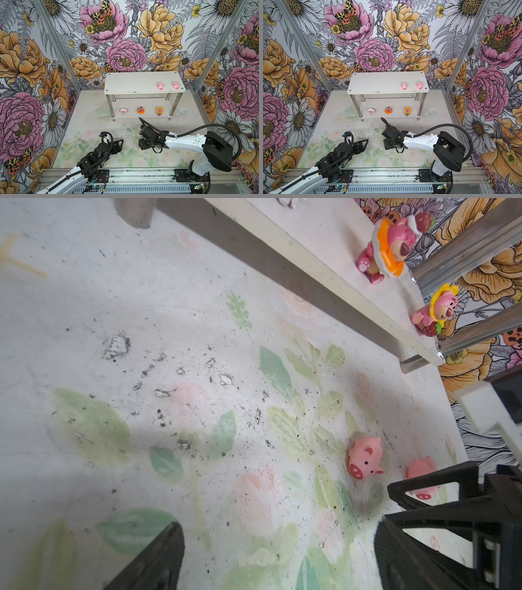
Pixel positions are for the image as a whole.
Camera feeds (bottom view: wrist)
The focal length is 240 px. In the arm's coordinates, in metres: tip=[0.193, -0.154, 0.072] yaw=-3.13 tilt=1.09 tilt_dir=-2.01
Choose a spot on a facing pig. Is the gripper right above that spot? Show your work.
Facing pig: pixel (364, 456)
Where the gripper would land: (206, 536)
Gap right in the image ≈ 0.156 m
Gap up in the image ≈ 0.066 m
Image right, in the arm's axes = (cos(yaw), sin(yaw)) = (cos(-3.13), sin(-3.13)) = (-1.000, -0.012)
Image up, in the arm's axes = (-sin(yaw), cos(yaw)) = (0.012, -1.000)
Move = gap right · image right + gap up · image up = 0.156 · (-1.000, -0.012) + 0.066 · (0.012, -1.000) = (-0.155, -0.068) m
Target = tip + move = (0.193, -0.154) + (-0.155, -0.068) = (0.038, -0.222) m
Length of the move = √((-0.155)² + (-0.068)²) = 0.169 m
Lined up (within 0.02 m)? 0.169 ≥ 0.02, so no
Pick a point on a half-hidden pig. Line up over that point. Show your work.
Half-hidden pig: pixel (418, 467)
Where the gripper would land: (206, 536)
Gap right in the image ≈ 0.288 m
Gap up in the image ≈ 0.073 m
Image right, in the arm's axes = (cos(yaw), sin(yaw)) = (cos(-3.13), sin(-3.13)) = (-1.000, -0.012)
Image up, in the arm's axes = (-sin(yaw), cos(yaw)) = (0.012, -1.000)
Move = gap right · image right + gap up · image up = 0.288 · (-1.000, -0.012) + 0.073 · (0.012, -1.000) = (-0.287, -0.076) m
Target = tip + move = (0.193, -0.154) + (-0.287, -0.076) = (-0.094, -0.230) m
Length of the move = √((-0.287)² + (-0.076)²) = 0.297 m
Already lined up (within 0.02 m)? 0.297 ≥ 0.02, so no
